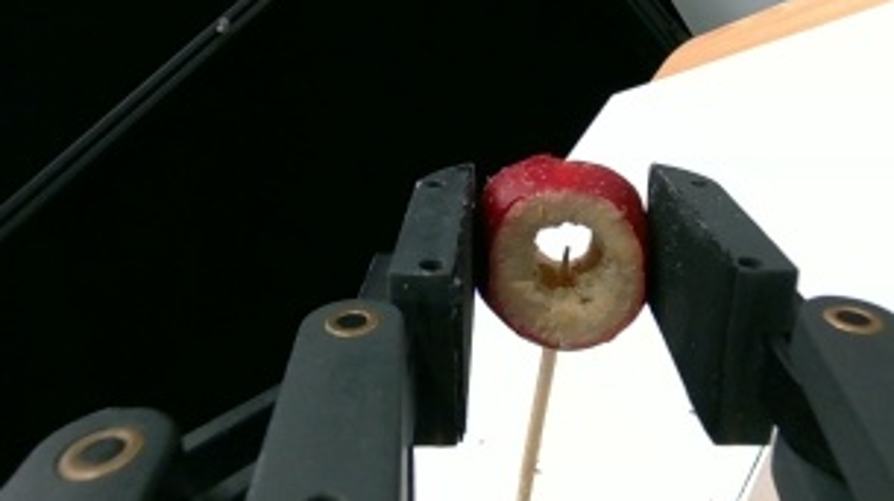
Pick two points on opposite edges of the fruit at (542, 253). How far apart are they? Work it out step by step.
Physical size ≈ 2.4 cm
Opposite edges: (485, 253), (643, 253)
Apparent size = 643 - 485 = 158 px
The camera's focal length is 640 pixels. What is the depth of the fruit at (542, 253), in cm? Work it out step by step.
Distance from the camera = focal length * physical size / apparent size = 640 * 2.4 / 158 = 9.7 cm
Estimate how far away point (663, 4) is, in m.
1.53
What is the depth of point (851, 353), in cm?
6.4
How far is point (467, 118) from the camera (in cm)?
141.4
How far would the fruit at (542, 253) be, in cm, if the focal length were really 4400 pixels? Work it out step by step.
Distance from the camera = focal length * physical size / apparent size = 4400 * 2.4 / 158 = 66.8 cm
